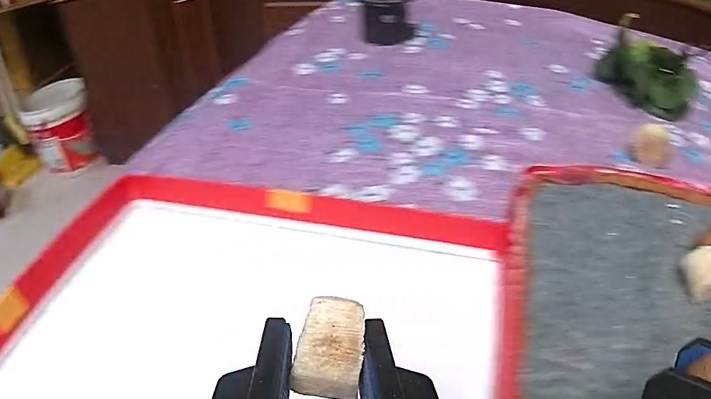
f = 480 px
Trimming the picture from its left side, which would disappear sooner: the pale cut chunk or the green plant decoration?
the pale cut chunk
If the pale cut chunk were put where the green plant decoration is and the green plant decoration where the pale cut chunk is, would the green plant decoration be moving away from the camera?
no
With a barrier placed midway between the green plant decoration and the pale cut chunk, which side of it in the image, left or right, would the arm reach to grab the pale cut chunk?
left
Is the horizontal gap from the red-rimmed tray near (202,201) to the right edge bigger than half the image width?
yes
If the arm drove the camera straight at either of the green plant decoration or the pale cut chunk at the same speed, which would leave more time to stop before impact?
the green plant decoration
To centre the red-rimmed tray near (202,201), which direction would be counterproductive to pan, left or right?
right
